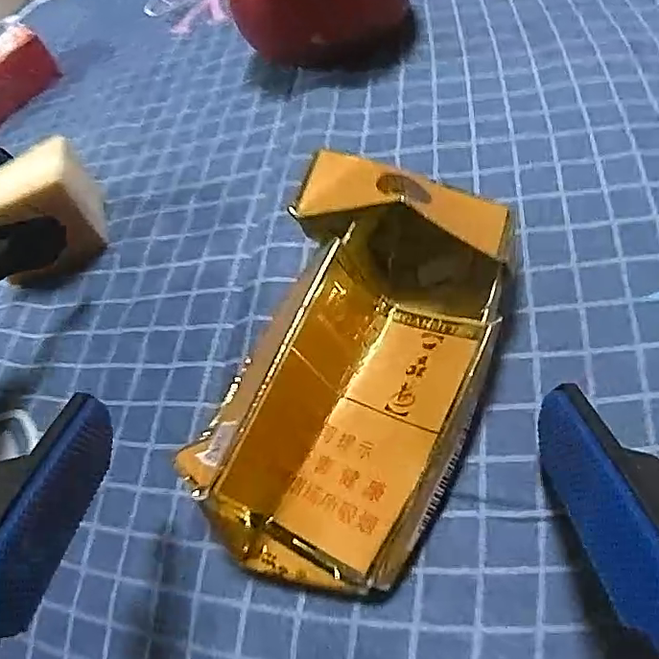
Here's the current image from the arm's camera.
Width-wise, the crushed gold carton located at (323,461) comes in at 0.049 metres.
